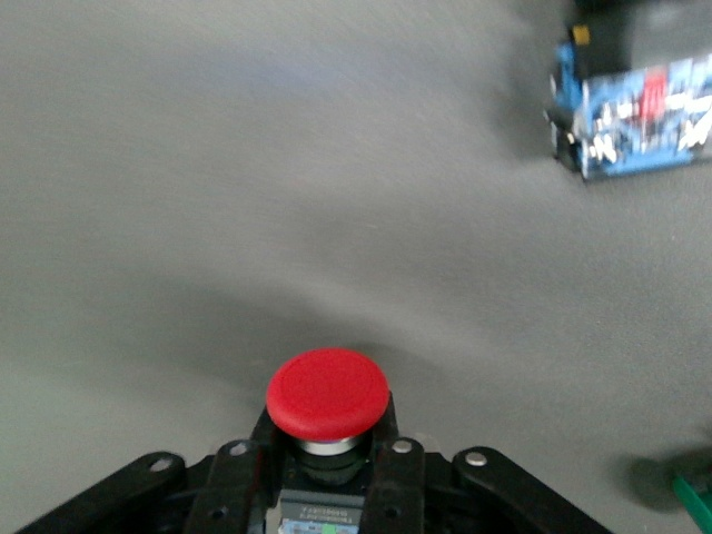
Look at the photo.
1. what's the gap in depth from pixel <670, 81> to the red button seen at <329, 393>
3.4 cm behind.
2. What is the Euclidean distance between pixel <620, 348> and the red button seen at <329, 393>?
I get 11.0 cm.
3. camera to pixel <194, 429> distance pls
I'd estimate 20.4 cm.
